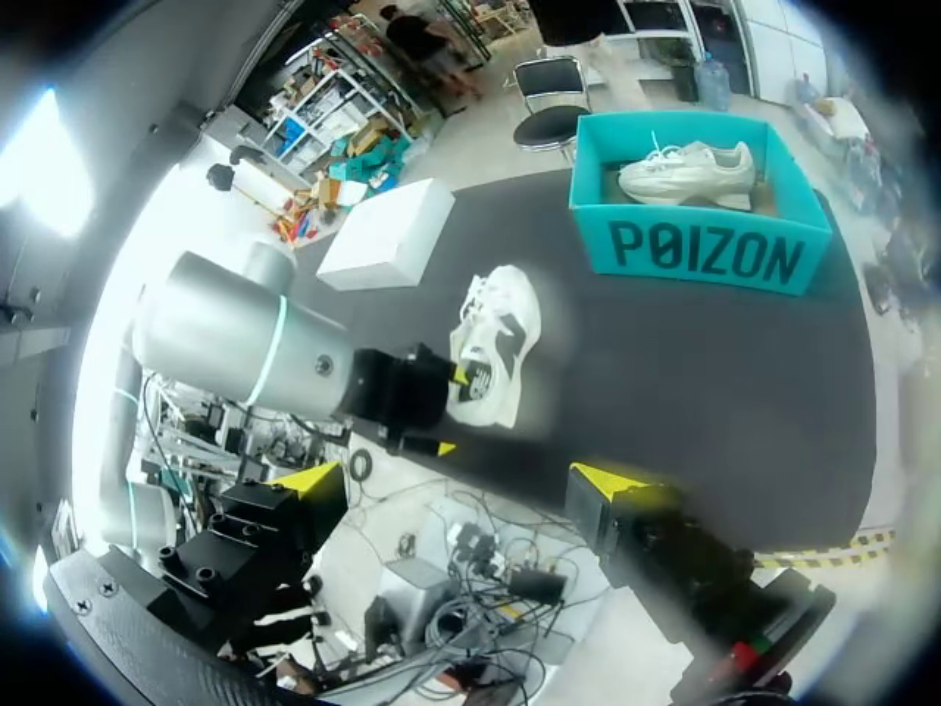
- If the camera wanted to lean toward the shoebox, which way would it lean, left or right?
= right
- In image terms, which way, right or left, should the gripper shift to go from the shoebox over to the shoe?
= left
